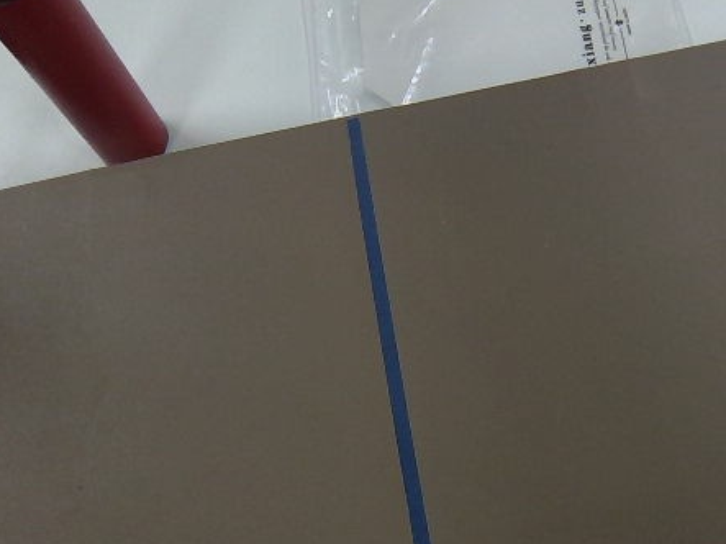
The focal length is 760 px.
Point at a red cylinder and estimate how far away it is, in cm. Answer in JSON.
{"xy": [64, 68], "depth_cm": 56.9}
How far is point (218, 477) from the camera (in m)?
0.484
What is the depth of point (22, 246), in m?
0.553
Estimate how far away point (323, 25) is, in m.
0.733
